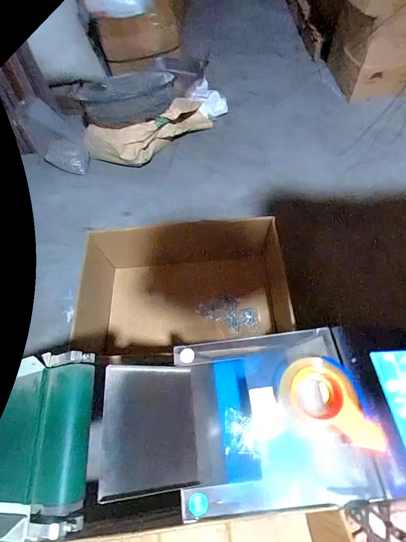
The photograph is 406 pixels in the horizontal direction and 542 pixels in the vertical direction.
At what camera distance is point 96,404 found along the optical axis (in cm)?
42.9

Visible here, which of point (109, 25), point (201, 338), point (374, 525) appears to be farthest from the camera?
point (109, 25)

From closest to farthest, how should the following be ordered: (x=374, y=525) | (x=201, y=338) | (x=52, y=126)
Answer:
1. (x=374, y=525)
2. (x=201, y=338)
3. (x=52, y=126)

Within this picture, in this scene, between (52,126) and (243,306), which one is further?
(52,126)

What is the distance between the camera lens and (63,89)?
1206mm

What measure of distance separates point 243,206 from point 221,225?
406 millimetres

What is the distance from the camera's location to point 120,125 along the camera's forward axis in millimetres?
1160

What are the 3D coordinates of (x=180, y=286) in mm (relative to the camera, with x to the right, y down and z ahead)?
(-71, 47, 948)

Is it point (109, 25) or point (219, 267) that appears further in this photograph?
point (109, 25)

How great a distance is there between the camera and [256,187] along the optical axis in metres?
1.396

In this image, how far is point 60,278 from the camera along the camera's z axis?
106.0 cm

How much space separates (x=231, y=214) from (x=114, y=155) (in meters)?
0.523

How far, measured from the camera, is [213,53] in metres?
1.376

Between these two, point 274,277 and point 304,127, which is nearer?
point 274,277

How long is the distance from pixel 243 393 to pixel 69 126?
3.660 ft

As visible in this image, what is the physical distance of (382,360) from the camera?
1.767 ft

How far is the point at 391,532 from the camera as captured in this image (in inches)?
25.32

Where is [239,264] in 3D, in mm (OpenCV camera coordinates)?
(112, -19, 930)

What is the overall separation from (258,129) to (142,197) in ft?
1.834

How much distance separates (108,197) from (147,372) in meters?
0.948

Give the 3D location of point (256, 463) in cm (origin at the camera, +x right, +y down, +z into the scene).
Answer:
(9.5, 33.8, 53.1)

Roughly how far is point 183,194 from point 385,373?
101.4 cm

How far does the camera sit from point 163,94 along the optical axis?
4.172ft
